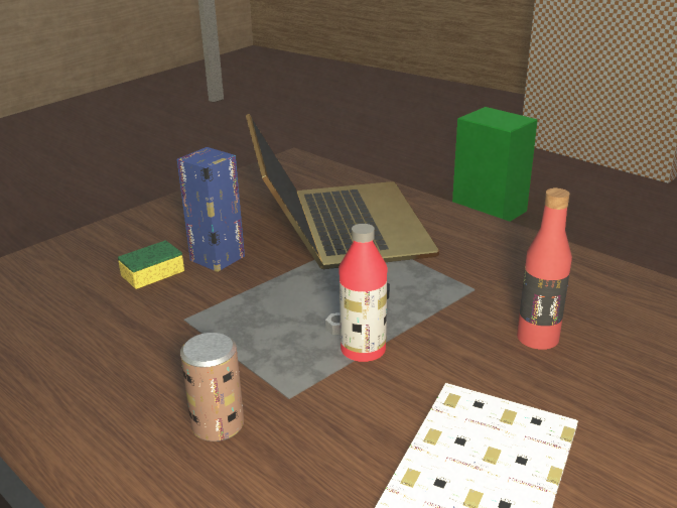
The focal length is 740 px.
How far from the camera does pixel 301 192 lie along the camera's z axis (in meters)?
1.52

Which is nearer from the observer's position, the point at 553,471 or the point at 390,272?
the point at 553,471

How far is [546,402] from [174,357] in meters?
0.52

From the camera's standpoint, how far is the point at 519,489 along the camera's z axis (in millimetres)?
818

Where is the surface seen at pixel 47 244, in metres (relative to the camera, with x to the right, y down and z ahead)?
(-0.540, -0.018, 1.367)

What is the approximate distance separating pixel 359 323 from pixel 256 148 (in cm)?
41.4

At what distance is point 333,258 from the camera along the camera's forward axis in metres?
1.27

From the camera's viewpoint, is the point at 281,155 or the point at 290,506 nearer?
the point at 290,506

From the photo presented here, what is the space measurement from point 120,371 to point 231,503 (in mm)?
303

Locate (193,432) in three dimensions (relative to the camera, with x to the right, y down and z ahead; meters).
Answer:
(-0.179, 0.221, 0.911)

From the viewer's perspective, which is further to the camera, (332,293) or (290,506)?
(332,293)

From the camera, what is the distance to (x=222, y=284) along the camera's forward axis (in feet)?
4.04

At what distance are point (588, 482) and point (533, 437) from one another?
0.08m

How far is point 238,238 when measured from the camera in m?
1.28

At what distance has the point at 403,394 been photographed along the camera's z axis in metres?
0.98

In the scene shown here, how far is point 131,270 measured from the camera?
120.6cm

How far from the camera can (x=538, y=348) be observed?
1.06m
